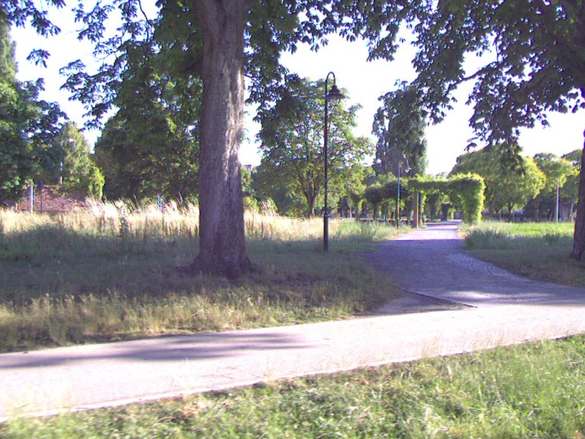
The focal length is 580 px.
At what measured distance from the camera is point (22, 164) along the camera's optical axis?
2832 cm

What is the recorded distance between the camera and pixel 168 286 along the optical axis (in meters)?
8.21

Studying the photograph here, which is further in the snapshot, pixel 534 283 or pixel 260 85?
pixel 260 85

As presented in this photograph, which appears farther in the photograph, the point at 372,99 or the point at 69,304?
the point at 372,99

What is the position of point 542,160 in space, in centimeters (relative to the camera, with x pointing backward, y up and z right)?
(-6430, 611, 2644)

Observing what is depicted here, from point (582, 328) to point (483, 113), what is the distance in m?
9.26

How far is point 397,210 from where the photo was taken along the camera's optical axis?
6851 centimetres

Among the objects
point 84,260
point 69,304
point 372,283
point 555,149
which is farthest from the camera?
point 555,149

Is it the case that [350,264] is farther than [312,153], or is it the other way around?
[312,153]

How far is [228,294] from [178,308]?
101 centimetres

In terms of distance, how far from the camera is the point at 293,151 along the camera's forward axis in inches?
1496

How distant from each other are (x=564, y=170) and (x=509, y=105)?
53.0m

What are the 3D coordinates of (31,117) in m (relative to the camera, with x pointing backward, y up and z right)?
(-28.70, 5.00, -13.31)

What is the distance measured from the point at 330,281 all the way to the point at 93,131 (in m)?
5.45

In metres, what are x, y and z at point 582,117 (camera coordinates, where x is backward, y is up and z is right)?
(-14.67, 2.39, 6.99)

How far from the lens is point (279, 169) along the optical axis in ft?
124

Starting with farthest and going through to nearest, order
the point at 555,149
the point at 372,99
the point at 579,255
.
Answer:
the point at 555,149 > the point at 372,99 > the point at 579,255

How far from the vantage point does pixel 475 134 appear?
1864 centimetres

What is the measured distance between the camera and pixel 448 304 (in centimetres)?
910

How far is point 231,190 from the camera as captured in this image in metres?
8.83

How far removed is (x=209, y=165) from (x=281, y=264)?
3.51 meters

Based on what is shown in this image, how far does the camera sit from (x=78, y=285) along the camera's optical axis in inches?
311

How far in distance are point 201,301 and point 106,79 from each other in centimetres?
551
